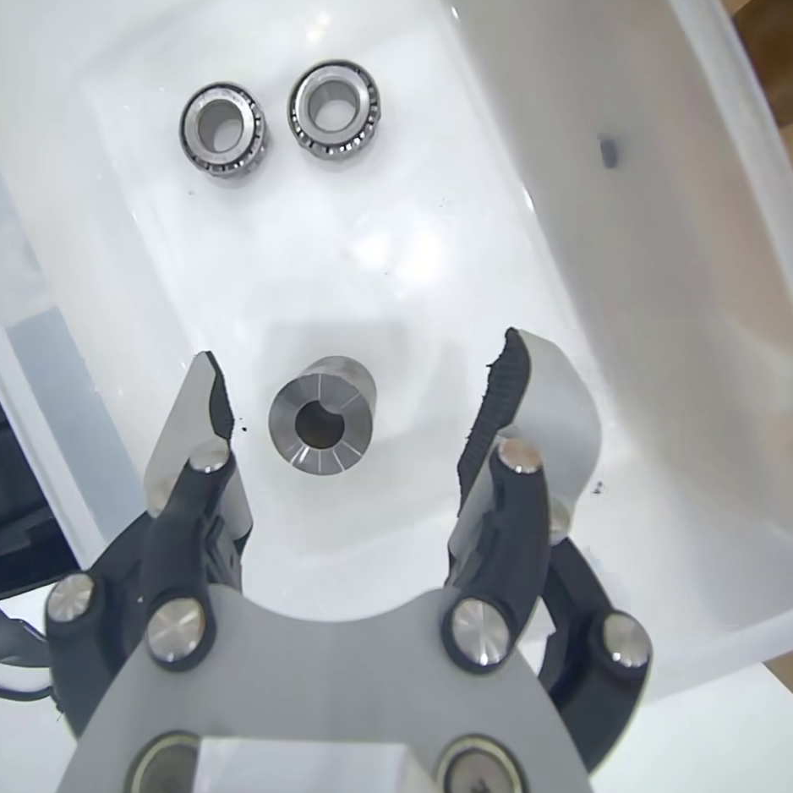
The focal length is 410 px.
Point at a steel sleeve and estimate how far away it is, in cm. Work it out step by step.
Location: (323, 425)
Opposite edges: (270, 408), (373, 420)
Apparent size = sqrt((373 - 270)**2 + (420 - 408)**2) = 104 px
Physical size ~ 3.6 cm
Depth = focal length * physical size / apparent size = 410 * 3.6 / 104 = 14.2 cm
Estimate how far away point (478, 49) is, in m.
0.160
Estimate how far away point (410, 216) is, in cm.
17.7
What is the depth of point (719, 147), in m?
0.082
